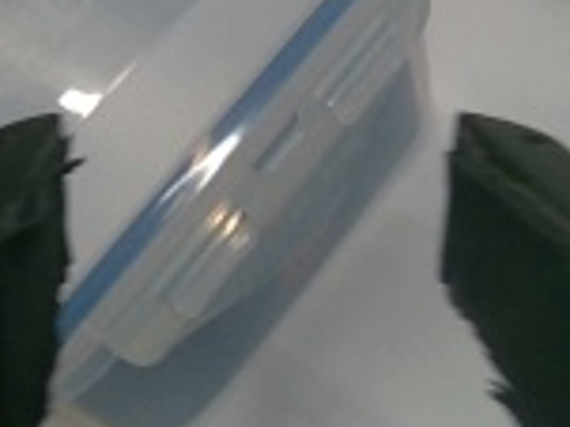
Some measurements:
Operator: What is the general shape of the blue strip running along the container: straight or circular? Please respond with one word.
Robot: Straight
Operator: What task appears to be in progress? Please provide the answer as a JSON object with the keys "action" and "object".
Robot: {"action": "approaching or grasping", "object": "clear plastic container"}
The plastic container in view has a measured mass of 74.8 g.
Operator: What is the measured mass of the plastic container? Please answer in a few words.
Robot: 74.8 g
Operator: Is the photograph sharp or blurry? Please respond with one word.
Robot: Blurry
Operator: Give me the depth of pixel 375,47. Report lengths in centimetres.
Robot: about 14.4 centimeters
